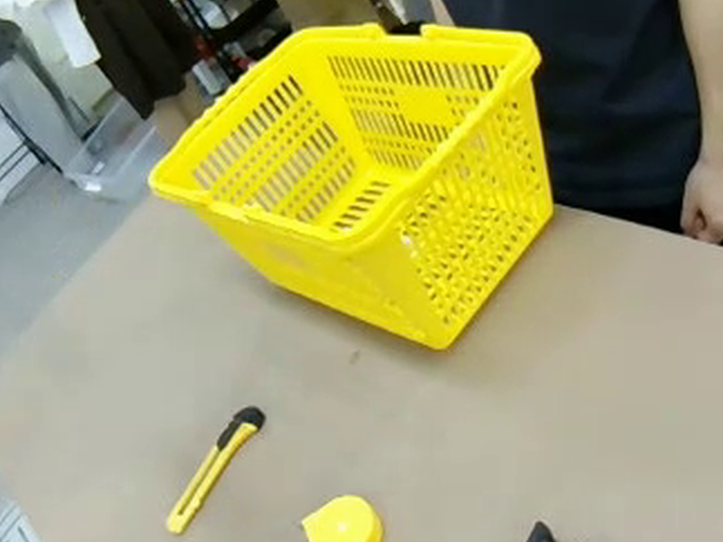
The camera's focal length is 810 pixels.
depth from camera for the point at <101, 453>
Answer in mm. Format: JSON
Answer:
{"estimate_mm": 872}
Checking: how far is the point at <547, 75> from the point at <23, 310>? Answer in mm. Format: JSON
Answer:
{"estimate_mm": 2886}
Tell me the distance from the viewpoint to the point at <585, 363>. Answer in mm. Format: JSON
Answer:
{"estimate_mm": 651}
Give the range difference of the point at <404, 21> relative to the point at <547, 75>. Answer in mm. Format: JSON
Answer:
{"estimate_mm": 2037}
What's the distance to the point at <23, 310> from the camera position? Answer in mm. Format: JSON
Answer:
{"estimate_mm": 3230}
